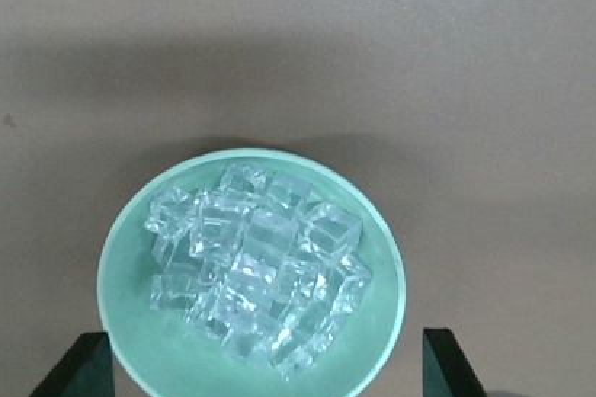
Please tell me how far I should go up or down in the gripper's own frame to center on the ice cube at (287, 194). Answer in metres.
0.022m up
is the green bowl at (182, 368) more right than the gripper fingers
No
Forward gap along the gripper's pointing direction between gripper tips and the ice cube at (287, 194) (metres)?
~0.104m
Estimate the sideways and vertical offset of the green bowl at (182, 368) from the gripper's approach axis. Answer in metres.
0.049m to the left and 0.067m down
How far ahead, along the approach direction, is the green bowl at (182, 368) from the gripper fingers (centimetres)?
~10.8cm
